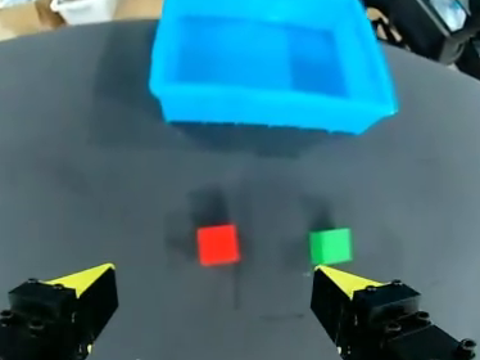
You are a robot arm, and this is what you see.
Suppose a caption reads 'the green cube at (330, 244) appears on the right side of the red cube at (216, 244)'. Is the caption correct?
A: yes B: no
A
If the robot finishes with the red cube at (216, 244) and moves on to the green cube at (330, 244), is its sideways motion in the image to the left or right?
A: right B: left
A
